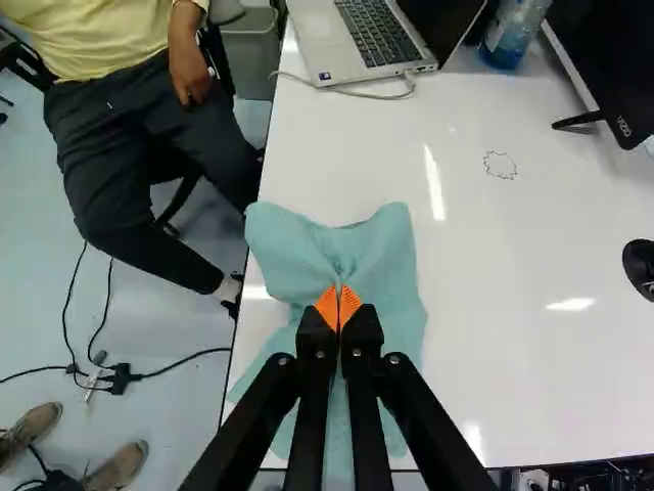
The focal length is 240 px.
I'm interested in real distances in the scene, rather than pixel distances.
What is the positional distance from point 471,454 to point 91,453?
1.370 meters

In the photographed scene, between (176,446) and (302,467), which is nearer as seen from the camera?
(302,467)

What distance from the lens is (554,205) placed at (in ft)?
1.060

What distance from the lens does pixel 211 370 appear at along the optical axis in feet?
3.101

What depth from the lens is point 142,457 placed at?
0.828 m

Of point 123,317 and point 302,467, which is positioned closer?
point 302,467

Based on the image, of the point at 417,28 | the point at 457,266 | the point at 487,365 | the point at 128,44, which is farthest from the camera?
the point at 128,44

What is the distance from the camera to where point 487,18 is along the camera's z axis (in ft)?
1.364

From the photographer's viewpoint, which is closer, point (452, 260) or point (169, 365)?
point (452, 260)

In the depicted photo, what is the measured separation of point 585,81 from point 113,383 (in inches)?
60.73

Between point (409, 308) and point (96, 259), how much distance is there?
146.5 centimetres

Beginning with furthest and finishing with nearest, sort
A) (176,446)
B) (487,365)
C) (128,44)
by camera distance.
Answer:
(176,446) > (128,44) > (487,365)

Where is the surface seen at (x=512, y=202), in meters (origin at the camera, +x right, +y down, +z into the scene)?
(0.236, -0.072, 0.324)

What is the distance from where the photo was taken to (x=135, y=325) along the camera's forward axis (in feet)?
3.290

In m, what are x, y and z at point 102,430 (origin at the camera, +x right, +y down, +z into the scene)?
(-0.866, 0.645, 0.869)

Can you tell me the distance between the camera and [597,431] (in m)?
0.223

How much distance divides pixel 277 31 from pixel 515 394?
1.656 m

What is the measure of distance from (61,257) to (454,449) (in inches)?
65.93

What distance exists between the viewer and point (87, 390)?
905mm

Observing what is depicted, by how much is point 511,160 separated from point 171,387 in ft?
4.071

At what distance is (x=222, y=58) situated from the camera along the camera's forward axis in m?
0.812

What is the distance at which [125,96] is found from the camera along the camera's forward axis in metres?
0.604

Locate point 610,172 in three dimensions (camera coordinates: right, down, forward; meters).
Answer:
(0.406, -0.124, 0.346)
